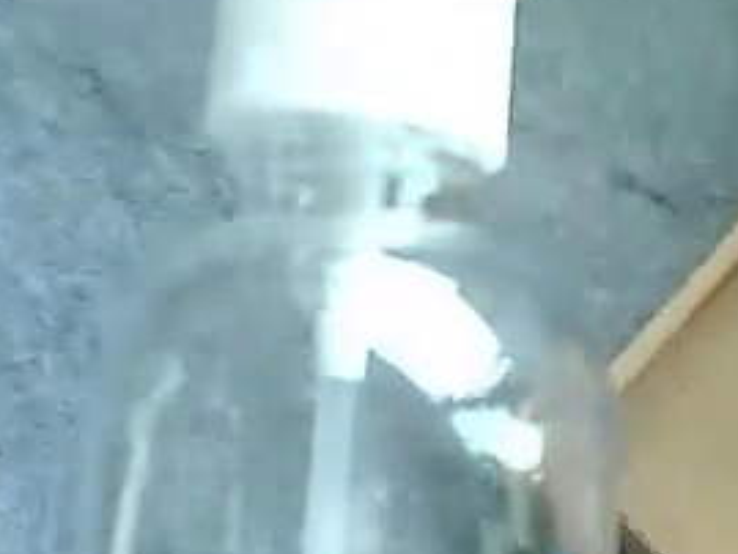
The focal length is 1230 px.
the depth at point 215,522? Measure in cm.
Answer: That's 11 cm.
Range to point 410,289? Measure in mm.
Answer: 114 mm or so.
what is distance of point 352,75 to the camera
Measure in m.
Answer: About 0.11 m from the camera.
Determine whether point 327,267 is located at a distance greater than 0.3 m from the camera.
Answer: No
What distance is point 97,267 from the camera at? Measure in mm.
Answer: I'd say 325 mm.
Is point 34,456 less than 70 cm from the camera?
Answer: Yes
